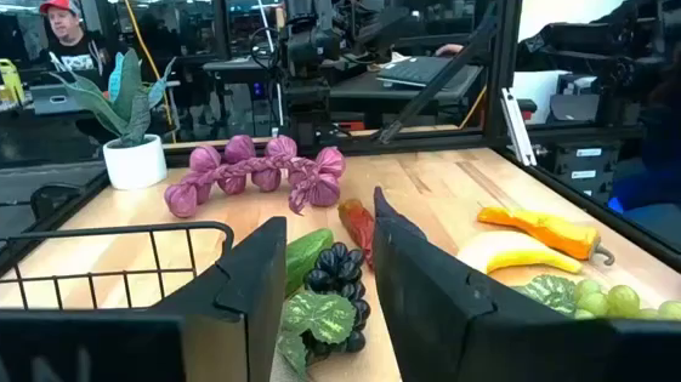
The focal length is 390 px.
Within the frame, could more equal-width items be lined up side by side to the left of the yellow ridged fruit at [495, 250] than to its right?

yes

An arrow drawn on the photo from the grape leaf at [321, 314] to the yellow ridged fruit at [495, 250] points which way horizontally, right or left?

right

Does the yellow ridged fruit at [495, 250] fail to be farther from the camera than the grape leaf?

no

